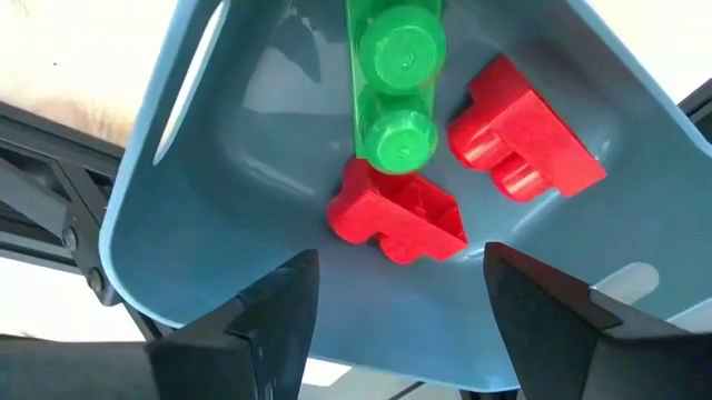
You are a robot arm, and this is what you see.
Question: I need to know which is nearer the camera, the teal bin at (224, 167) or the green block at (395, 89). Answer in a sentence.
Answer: Of the green block at (395, 89) and the teal bin at (224, 167), the one nearer the lens is the green block.

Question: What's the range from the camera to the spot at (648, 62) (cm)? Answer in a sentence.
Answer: Along the camera's viewing axis, the spot at (648, 62) is 16.9 centimetres out.

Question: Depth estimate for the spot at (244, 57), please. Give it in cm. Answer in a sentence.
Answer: The picture puts the spot at (244, 57) at a depth of 13.8 centimetres.

